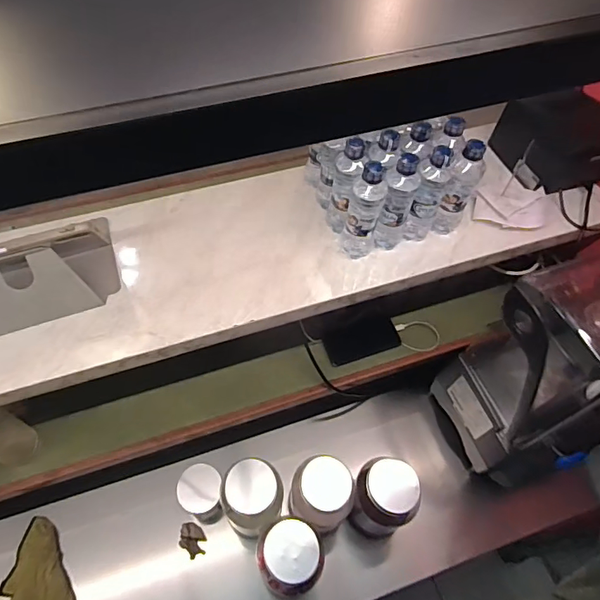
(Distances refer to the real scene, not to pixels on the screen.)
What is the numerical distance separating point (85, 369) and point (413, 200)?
59.3 centimetres

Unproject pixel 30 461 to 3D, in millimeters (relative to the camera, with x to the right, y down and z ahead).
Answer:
(-513, 302, 850)

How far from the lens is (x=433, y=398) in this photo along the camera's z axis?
1160 millimetres

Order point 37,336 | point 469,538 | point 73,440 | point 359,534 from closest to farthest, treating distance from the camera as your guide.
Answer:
point 37,336
point 73,440
point 359,534
point 469,538

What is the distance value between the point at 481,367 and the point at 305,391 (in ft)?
1.25

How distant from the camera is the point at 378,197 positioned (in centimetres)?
70.0

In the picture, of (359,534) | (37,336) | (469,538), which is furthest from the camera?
(469,538)

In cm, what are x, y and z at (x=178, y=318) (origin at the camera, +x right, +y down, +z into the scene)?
(-20.3, 2.8, 73.9)

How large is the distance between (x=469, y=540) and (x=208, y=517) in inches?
24.73

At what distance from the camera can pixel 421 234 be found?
81.6 centimetres

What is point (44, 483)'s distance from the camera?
873mm

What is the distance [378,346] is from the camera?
1008mm

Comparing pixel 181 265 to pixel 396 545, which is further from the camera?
pixel 396 545

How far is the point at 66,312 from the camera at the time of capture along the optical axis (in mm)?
719

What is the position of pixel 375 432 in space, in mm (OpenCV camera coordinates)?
(225, 397, 1442)

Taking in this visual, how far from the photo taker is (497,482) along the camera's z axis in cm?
104.2

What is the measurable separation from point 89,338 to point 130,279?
0.12 m

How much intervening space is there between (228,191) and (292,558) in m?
0.66

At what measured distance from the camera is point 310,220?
34.38 inches

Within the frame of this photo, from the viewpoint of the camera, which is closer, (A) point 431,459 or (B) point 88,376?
(B) point 88,376

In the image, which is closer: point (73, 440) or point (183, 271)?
point (183, 271)

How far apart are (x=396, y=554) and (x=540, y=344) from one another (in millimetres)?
952

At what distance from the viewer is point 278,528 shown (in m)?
0.81
